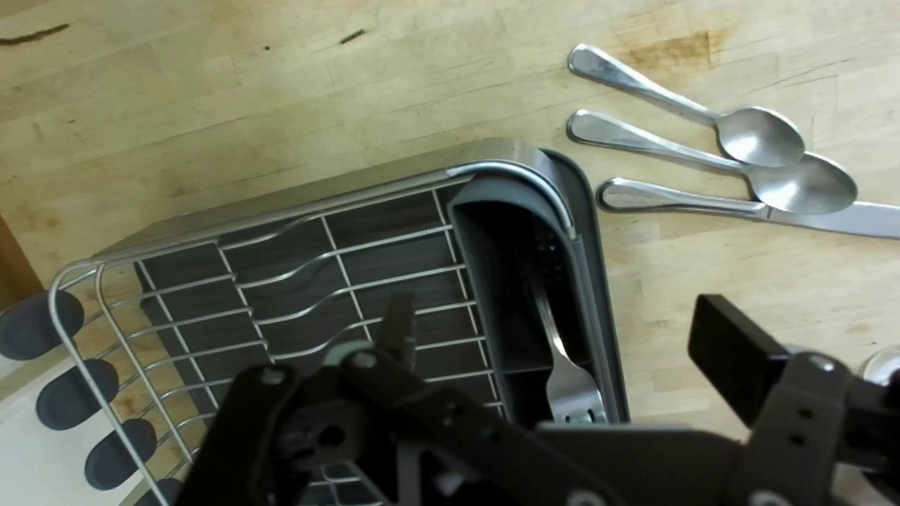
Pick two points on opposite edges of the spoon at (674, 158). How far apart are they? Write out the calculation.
Actual size ≈ 18.8 cm
Edges: (573, 139), (856, 193)
Size in pixels = √((856 - 573)² + (193 - 139)²) = 288 px
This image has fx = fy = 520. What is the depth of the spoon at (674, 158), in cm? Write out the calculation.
Depth = focal length · actual size / size in pixels = 520 · 18.8 / 288 = 33.9 cm
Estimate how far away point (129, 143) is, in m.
0.430
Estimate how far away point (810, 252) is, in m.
0.381
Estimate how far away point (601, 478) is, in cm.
8.3
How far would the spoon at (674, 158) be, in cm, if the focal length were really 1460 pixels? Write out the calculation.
Depth = focal length · actual size / size in pixels = 1460 · 18.8 / 288 = 95.3 cm
